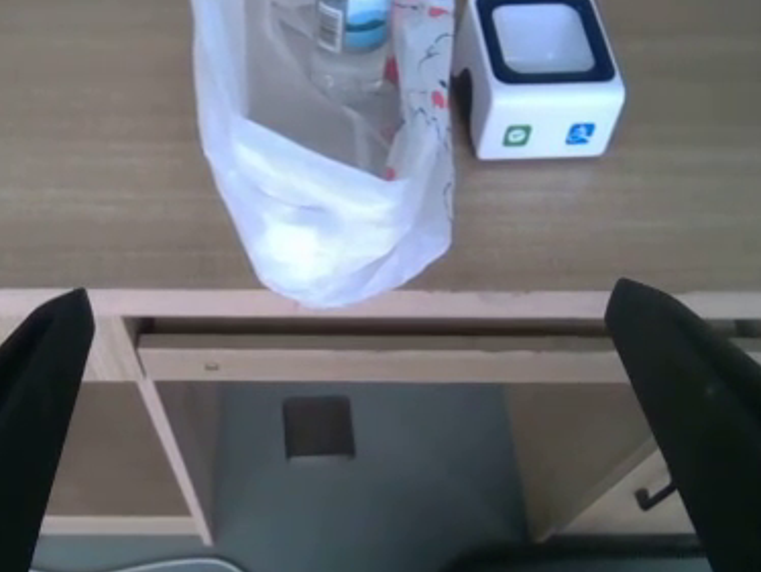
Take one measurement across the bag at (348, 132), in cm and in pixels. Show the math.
Actual span ≈ 13.0 cm
Endpoints: (200, 132), (450, 132)
Span in pixels = 450 - 200 = 250 px
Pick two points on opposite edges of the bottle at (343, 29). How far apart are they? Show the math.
Actual span ≈ 5.0 cm
Endpoints: (315, 28), (386, 31)
Span in pixels = √((386 - 315)² + (31 - 28)²) = 71 px
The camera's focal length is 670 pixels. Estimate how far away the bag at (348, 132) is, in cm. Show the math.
Depth = focal length × actual span / span in pixels = 670 × 13.0 / 250 = 34.8 cm
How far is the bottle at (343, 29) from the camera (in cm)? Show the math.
Depth = focal length × actual span / span in pixels = 670 × 5.0 / 71 = 47.2 cm
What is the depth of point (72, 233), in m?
0.441
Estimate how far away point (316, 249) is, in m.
0.348
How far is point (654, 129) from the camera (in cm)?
50.4
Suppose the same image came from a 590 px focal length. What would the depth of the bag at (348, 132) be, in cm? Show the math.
Depth = focal length × actual span / span in pixels = 590 × 13.0 / 250 = 30.7 cm
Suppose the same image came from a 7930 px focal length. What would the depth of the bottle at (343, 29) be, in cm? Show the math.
Depth = focal length × actual span / span in pixels = 7930 × 5.0 / 71 = 558.5 cm
